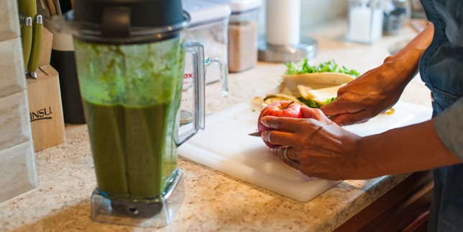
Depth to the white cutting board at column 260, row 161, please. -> 144.4 centimetres.
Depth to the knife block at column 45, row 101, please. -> 146.4 centimetres.
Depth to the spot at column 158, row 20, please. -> 117.7 centimetres.
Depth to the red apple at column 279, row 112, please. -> 146.0 centimetres.
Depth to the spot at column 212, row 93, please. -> 178.5 centimetres.
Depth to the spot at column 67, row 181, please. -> 138.5 centimetres.
